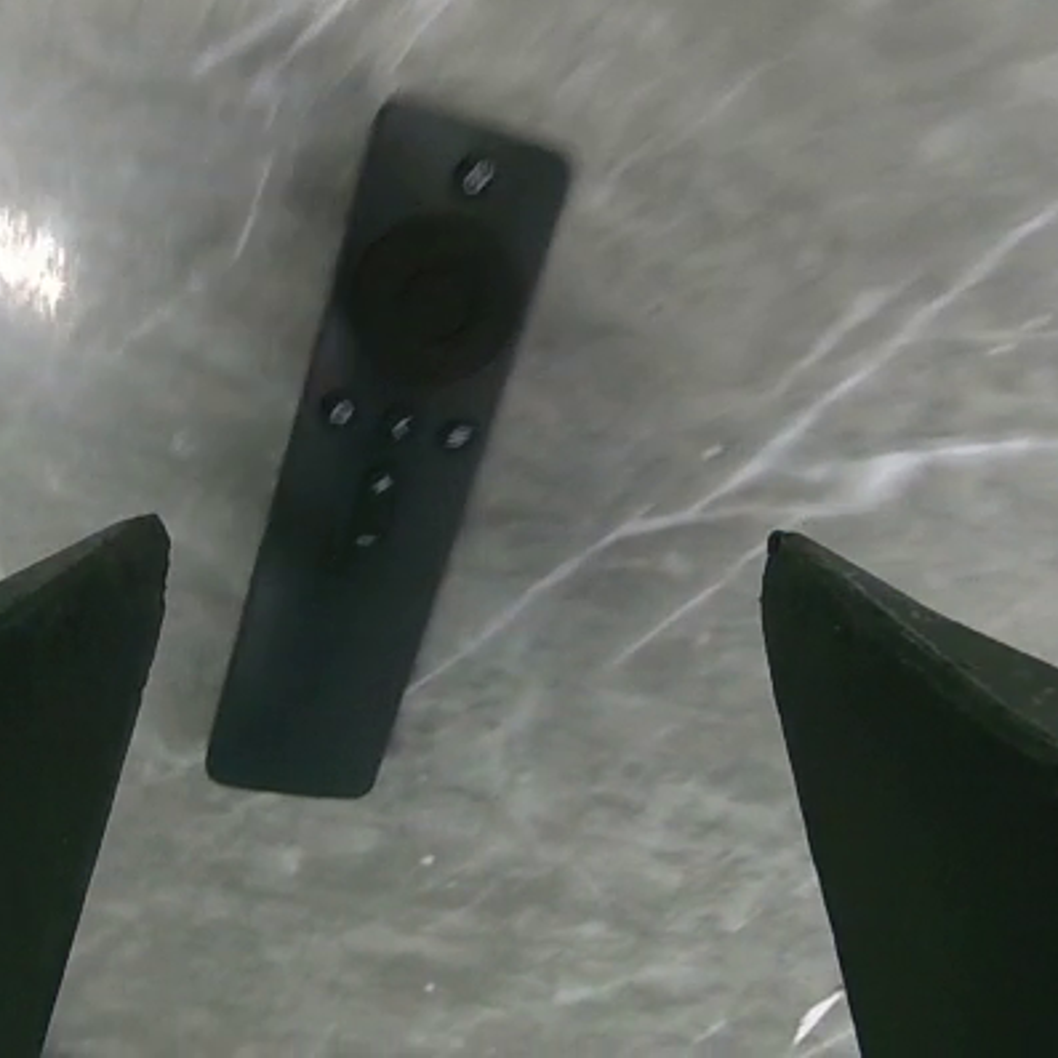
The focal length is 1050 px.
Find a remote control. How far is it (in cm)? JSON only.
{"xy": [457, 206], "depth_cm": 19.5}
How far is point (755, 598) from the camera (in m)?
0.256
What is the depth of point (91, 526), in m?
0.212
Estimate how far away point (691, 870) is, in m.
0.285
